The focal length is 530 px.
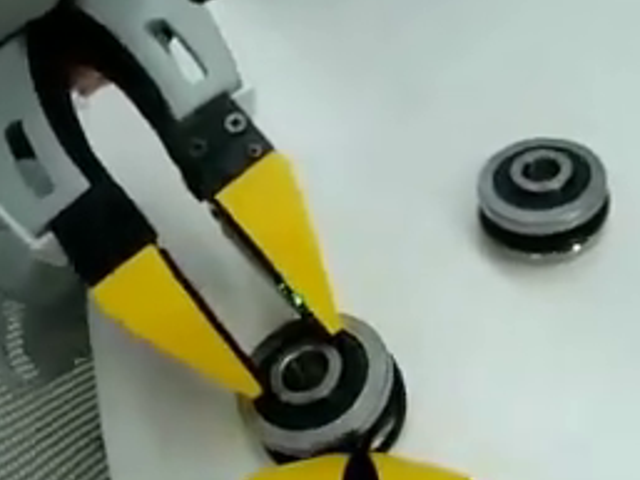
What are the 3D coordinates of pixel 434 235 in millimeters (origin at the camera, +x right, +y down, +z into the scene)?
(39, -1, 178)

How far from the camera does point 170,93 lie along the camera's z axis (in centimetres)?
13.2

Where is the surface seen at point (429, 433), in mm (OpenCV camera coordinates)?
(28, 51, 130)

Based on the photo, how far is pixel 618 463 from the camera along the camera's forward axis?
0.340 feet

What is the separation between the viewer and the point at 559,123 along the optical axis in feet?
0.64

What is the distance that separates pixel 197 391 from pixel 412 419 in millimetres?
72

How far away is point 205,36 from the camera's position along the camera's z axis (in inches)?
5.34

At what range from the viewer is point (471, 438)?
12.4 cm

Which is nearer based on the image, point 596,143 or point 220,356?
point 220,356

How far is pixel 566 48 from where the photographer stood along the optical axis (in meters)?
0.23

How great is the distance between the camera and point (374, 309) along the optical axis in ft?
0.54

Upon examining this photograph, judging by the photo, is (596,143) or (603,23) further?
(603,23)

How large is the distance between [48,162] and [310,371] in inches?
3.41

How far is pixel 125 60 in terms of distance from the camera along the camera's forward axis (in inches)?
5.33

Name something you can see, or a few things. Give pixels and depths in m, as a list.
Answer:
- wheel (324, 379): 0.130 m

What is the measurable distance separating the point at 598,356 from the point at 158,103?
0.449 ft

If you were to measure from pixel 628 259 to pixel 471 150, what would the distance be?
0.08 m

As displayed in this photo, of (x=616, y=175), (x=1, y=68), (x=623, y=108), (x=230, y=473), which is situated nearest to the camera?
(x=1, y=68)
